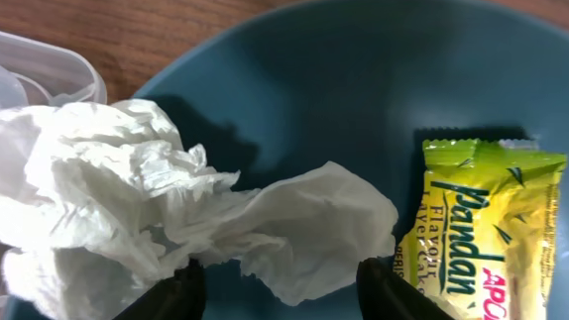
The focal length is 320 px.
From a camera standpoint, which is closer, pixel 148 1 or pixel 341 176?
pixel 341 176

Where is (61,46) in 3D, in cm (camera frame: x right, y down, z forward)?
(-9.4, -4.8, 13.3)

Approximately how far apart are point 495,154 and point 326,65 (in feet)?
0.223

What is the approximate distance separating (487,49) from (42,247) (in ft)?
0.434

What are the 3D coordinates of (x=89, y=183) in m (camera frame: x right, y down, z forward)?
(-0.040, 0.005, 0.066)

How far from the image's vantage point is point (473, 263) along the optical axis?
0.113 meters

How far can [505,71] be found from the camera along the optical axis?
0.354 feet

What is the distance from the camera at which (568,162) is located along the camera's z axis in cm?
11.2

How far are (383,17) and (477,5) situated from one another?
28 millimetres

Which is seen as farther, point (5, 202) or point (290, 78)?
point (290, 78)

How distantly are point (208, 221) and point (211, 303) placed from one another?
0.049 metres

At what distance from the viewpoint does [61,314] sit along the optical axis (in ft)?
0.213

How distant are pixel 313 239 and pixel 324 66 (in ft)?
0.186

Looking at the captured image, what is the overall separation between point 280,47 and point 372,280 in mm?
71

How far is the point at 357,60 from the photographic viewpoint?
0.358 feet

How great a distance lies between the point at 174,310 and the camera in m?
0.070

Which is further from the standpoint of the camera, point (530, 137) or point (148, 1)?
point (148, 1)

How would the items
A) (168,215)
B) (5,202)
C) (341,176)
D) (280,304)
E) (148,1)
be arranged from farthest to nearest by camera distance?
(148,1) → (280,304) → (341,176) → (168,215) → (5,202)

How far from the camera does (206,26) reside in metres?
0.143

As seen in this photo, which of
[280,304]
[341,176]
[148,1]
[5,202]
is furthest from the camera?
[148,1]

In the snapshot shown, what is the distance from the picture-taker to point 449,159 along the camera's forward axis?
0.118 m

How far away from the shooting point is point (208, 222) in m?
0.087

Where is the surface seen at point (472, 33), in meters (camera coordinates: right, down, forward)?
(0.059, -0.040, 0.102)
